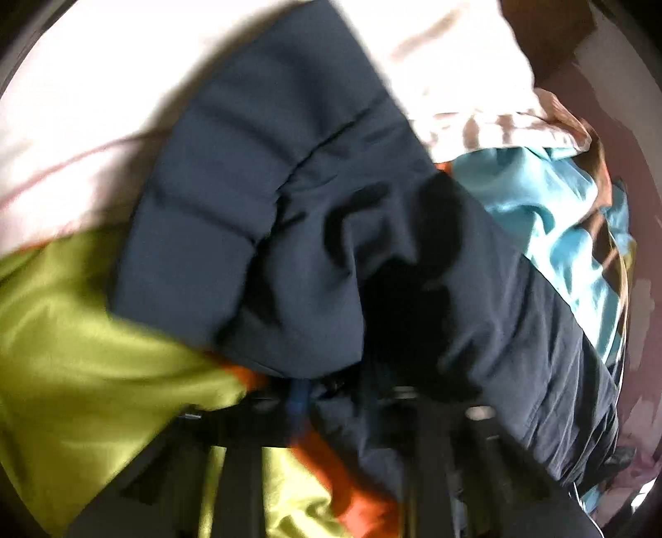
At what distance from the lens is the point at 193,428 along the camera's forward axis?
62mm

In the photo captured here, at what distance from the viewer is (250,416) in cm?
7.0

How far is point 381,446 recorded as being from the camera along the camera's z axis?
0.067 metres

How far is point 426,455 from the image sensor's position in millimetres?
52

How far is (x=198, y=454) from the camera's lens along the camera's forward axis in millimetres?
53

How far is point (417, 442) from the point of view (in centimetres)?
5.7

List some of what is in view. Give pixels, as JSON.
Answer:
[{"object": "dark navy padded jacket", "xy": [314, 232]}]

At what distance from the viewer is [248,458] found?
0.170 feet

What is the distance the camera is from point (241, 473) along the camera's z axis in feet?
0.152
